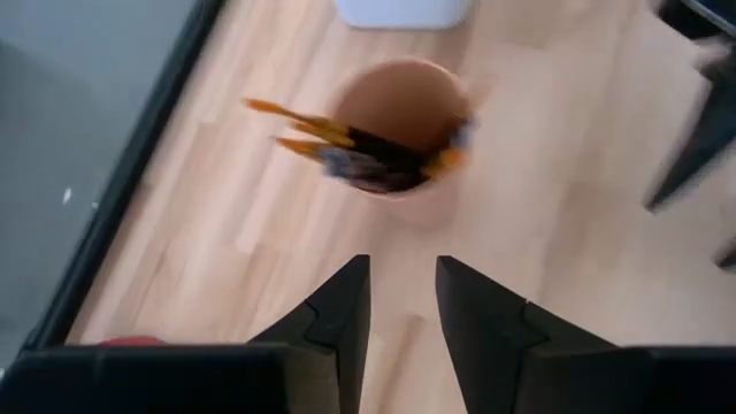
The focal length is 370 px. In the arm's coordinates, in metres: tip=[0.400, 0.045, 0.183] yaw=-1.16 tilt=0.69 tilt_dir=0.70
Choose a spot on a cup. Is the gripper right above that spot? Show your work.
Cup: at (403, 99)
Spot straight below the gripper: (443, 307)
Error right in the image ≈ -0.010 m
Error up in the image ≈ 0.112 m
Image right, in the arm's axes = (cos(yaw), sin(yaw)) = (cos(-1.16), sin(-1.16)) = (0.399, -0.917)
Image up, in the arm's axes = (-sin(yaw), cos(yaw)) = (0.917, 0.399)
Move = error right × image right + error up × image up = -0.010 × (0.399, -0.917) + 0.112 × (0.917, 0.399) = (0.099, 0.054) m
Target = tip + move = (0.400, 0.045) + (0.099, 0.054) = (0.499, 0.099) m
Distance to move = √(0.099² + 0.054²) = 0.113 m
Lined up (within 0.02 m)? 0.113 ≥ 0.02, so no
